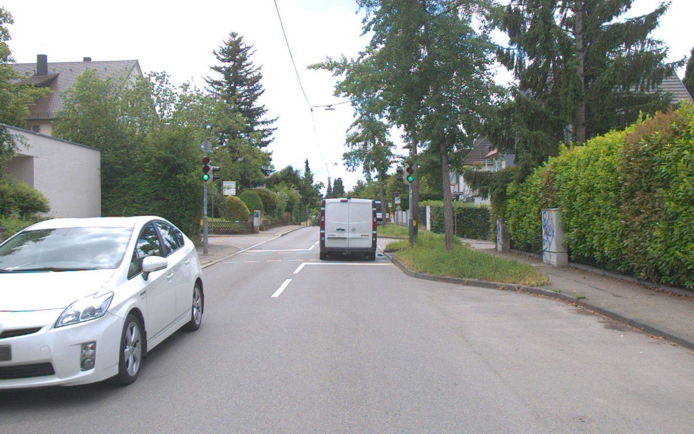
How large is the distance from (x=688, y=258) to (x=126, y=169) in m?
21.7

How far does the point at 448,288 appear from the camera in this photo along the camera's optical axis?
513 inches

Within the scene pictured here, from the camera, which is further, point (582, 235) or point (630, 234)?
point (582, 235)

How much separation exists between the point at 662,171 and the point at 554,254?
6.07m

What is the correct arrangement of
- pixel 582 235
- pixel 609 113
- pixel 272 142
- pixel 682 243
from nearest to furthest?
pixel 682 243
pixel 582 235
pixel 609 113
pixel 272 142

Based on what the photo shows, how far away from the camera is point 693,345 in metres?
7.50

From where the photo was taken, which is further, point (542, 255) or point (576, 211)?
point (542, 255)

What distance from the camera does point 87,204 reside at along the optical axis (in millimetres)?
24365

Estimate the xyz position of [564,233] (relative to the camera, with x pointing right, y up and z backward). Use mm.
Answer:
(5666, -396, -16879)

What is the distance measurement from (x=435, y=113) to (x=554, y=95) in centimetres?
1061

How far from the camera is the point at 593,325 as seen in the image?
911 cm

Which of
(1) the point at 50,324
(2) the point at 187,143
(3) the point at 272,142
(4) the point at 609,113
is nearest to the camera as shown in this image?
(1) the point at 50,324

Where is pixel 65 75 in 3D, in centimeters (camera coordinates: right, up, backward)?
(-2149, 1032, -4980)

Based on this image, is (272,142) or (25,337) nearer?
(25,337)

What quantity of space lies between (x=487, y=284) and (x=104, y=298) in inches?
354

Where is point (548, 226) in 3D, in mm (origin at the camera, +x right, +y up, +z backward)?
(5468, -248, -17577)

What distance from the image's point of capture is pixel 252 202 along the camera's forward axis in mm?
51689

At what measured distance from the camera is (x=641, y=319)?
28.8 feet

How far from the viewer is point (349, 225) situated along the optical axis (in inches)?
795

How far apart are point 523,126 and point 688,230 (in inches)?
578

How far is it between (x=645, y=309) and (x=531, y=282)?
3.18 m

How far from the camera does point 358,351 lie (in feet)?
23.7

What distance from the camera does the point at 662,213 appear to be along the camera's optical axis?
453 inches
